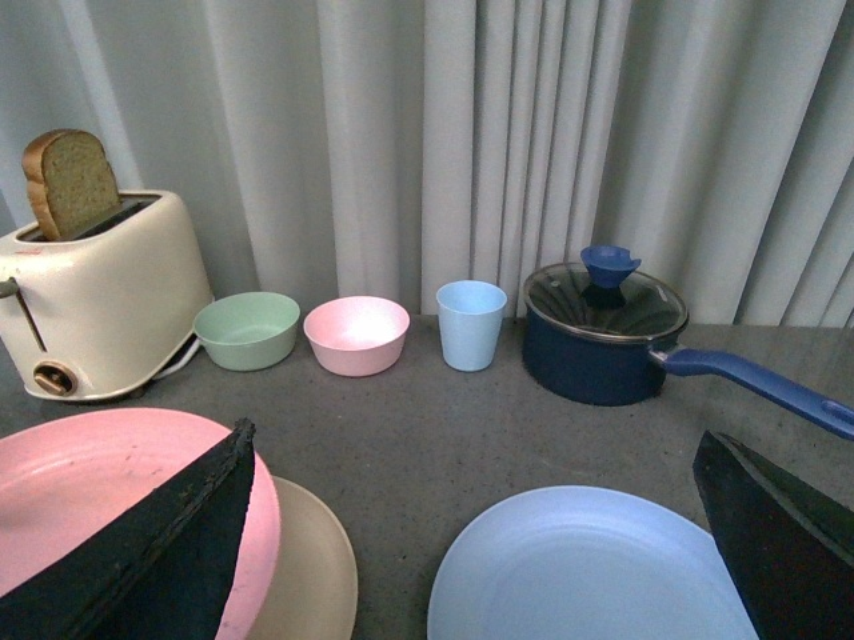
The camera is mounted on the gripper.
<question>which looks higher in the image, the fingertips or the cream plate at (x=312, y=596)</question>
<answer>the fingertips</answer>
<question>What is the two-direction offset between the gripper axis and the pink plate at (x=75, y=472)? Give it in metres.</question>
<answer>left by 0.257 / down by 0.206</answer>
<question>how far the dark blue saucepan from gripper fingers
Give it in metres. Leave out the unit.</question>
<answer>0.446</answer>
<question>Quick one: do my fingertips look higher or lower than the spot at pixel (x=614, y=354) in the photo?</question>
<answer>lower</answer>
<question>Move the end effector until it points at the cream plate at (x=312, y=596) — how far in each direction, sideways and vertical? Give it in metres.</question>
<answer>left by 0.083 / down by 0.254</answer>
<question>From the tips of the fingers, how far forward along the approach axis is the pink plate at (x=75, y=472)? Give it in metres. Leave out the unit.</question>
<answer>0.193</answer>
